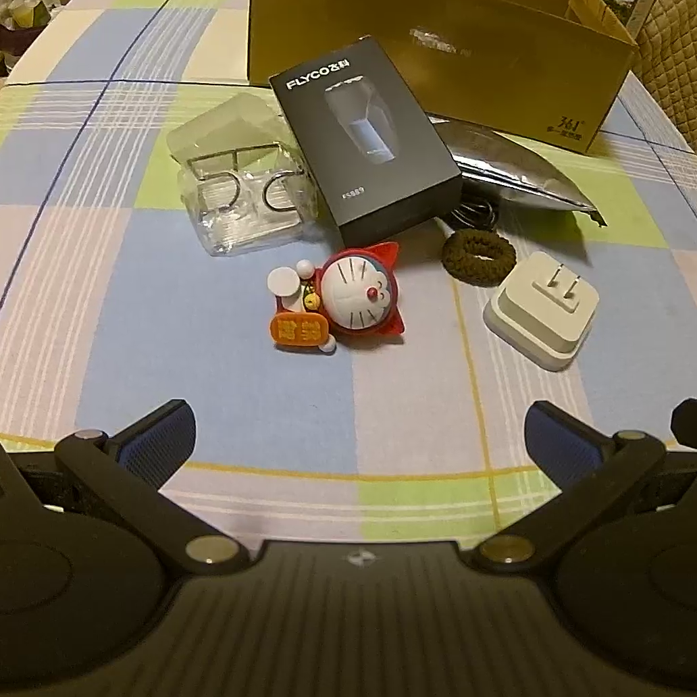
The Euclidean distance from the cardboard box at pixel (500, 39) to the black FLYCO shaver box at pixel (383, 170) measures 0.192 meters.
In the depth comparison of the black FLYCO shaver box at pixel (383, 170) and the cardboard box at pixel (500, 39), the closer one is the black FLYCO shaver box.
The black FLYCO shaver box at pixel (383, 170) measures 0.079 meters across.
